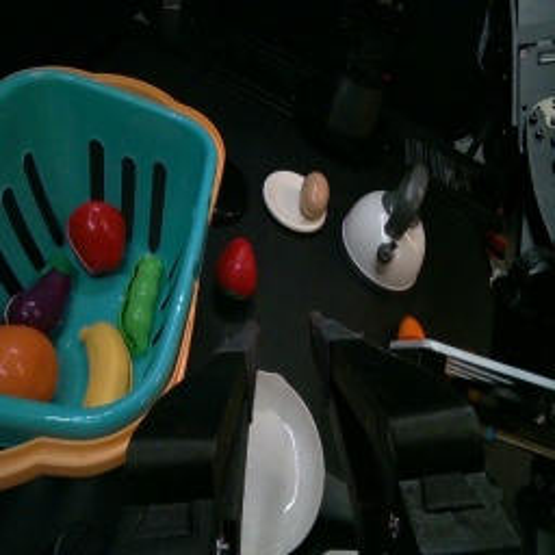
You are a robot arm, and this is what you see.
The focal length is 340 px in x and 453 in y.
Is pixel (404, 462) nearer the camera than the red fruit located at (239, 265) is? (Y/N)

Y

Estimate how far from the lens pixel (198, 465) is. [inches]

2.2 inches

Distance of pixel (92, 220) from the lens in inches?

12.5 inches

